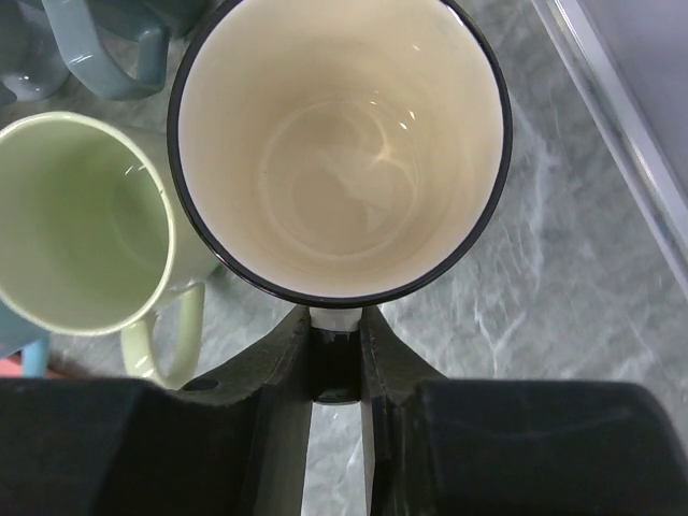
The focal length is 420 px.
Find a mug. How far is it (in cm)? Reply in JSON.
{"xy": [339, 140], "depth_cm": 14.9}
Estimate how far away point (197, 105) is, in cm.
11.1
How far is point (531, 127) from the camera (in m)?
0.228
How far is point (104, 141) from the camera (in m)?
0.195
